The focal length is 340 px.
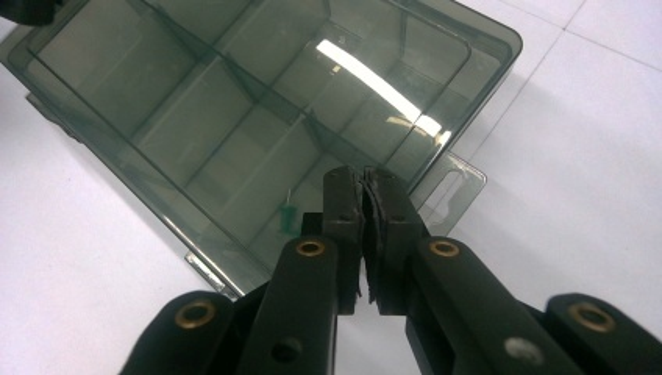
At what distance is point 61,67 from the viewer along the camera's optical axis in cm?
17.0

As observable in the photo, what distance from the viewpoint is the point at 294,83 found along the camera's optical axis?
0.593ft

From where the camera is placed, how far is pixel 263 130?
0.581 feet

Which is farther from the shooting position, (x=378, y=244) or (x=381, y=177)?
(x=381, y=177)

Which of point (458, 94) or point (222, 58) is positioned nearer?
point (222, 58)

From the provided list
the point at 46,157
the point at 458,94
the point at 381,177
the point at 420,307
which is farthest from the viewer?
the point at 46,157

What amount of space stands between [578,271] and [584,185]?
37 mm

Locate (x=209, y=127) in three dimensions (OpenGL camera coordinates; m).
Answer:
(-0.058, 0.029, -0.164)

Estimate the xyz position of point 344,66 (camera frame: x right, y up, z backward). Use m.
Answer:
(0.007, 0.063, -0.177)

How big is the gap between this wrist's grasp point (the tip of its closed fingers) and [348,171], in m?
0.013

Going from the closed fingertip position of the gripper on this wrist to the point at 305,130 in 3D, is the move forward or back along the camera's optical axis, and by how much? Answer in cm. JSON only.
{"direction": "forward", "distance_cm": 2.5}

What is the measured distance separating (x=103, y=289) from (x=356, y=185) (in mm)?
148

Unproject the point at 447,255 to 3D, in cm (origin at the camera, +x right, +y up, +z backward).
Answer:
(2.4, -1.4, -6.9)

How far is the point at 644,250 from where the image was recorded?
13.6cm

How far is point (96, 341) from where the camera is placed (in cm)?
16.5

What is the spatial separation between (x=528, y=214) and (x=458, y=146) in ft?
0.140

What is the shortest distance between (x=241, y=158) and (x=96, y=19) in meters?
0.105

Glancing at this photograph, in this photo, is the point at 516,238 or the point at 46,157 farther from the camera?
the point at 46,157

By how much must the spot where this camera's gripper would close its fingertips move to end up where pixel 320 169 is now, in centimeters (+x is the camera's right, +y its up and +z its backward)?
(-1.3, 1.5, -5.4)

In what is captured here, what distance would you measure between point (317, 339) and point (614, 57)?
0.625ft

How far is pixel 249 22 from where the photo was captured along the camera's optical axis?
0.147 metres

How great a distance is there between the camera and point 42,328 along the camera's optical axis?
171mm

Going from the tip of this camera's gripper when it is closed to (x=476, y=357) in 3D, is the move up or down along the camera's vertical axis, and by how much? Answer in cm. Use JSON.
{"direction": "down", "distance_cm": 1.8}

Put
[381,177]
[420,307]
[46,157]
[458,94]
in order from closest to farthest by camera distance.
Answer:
[420,307], [381,177], [458,94], [46,157]

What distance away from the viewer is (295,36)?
0.572ft

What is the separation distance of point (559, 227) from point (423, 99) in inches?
3.25

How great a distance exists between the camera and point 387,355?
14.2 cm
